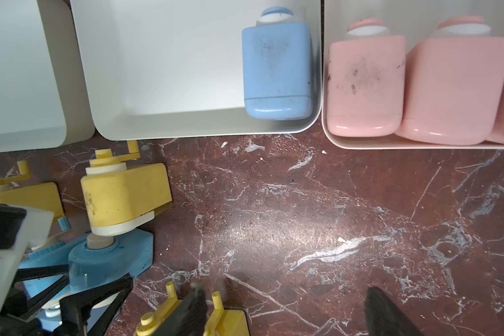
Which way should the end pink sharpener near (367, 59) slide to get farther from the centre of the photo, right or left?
right

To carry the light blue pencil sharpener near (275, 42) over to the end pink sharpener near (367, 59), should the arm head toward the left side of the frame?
no

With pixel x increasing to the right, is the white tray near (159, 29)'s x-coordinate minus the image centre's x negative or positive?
negative

